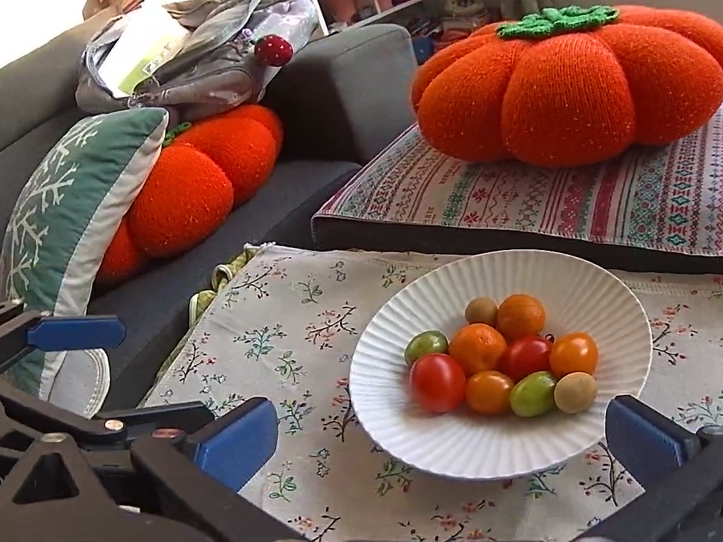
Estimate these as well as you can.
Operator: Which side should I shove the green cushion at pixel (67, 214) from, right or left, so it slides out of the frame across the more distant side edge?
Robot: Left
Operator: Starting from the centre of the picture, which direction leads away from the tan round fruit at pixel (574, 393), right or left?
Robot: Left
